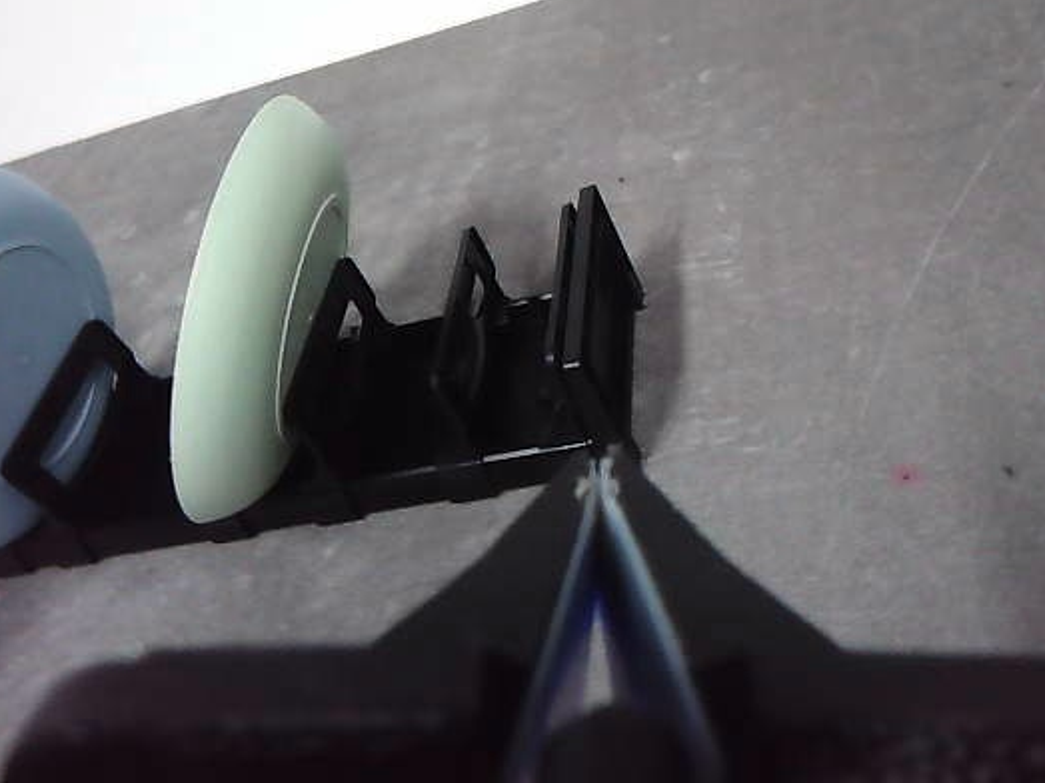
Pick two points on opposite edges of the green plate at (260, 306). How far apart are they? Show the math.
Physical size ≈ 18.4 cm
Edges: (196, 522), (311, 108)
Apparent size = sqrt((311 - 196)^2 + (522 - 108)^2) = 430 px
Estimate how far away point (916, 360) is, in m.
0.396
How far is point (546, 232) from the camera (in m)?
0.555
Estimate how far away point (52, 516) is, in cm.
46.4
